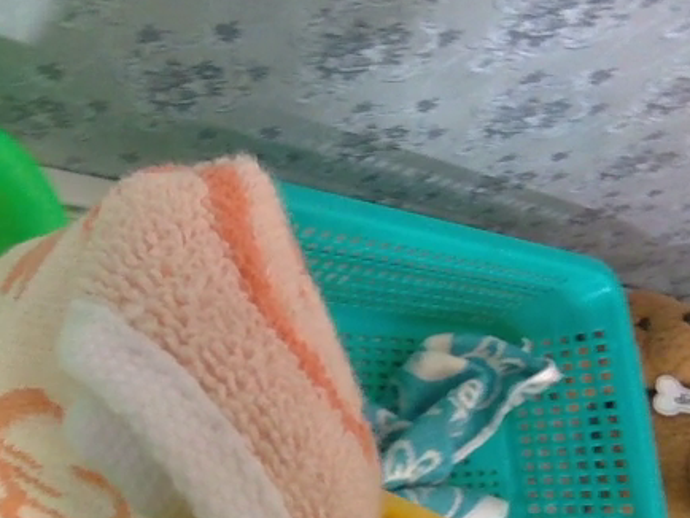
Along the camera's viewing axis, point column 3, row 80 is 11.3 inches out.
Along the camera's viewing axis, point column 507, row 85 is 12.7 inches out.
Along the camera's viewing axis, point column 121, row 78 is 11.6 inches out.
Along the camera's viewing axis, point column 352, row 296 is 16.6 inches out.
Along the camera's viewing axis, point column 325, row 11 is 10.4 inches out.
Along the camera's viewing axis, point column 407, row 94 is 12.8 inches out.
